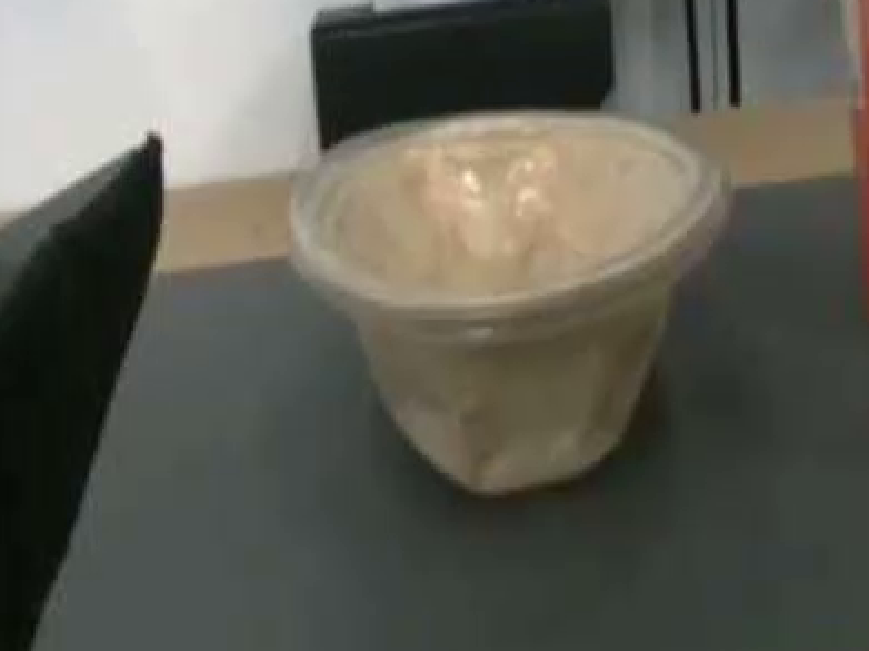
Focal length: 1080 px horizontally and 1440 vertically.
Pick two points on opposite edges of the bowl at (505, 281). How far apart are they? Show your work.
Physical size: about 14.0 cm
Opposite edges: (296, 183), (654, 352)
Size in pixels = sqrt((654 - 296)^2 + (352 - 183)^2) = 396 px
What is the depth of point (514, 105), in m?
0.70
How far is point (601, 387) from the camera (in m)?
0.33
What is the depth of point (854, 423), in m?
0.37
